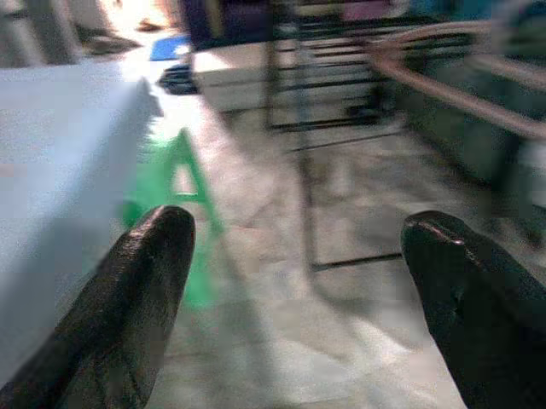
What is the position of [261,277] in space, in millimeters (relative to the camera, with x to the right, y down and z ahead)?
(-38, 204, 947)

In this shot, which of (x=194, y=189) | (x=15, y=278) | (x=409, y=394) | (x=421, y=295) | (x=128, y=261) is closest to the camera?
(x=128, y=261)

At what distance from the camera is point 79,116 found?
0.22m

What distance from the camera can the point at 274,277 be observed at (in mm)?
946

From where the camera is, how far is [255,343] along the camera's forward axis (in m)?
0.82

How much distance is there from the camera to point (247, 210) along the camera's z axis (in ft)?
3.78

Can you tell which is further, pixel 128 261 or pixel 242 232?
pixel 242 232

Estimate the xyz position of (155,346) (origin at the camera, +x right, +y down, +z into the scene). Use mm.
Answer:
(-25, 30, 73)

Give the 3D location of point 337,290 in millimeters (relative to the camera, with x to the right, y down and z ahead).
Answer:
(162, 232, 909)

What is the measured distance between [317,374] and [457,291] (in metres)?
0.78

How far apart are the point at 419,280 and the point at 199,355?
82.4 centimetres

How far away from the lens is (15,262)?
0.425 feet

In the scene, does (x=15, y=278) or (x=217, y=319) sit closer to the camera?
(x=15, y=278)

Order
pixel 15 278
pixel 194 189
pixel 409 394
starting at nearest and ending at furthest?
pixel 15 278, pixel 409 394, pixel 194 189

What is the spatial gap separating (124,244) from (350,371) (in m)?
0.81

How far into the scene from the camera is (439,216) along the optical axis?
0.09m

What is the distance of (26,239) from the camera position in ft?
0.46

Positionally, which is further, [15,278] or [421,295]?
[15,278]

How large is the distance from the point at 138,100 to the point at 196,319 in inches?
28.54

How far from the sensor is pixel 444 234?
0.08 meters

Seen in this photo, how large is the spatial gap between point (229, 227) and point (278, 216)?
162 millimetres

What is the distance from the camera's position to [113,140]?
0.671ft

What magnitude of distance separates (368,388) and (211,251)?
21.29 inches
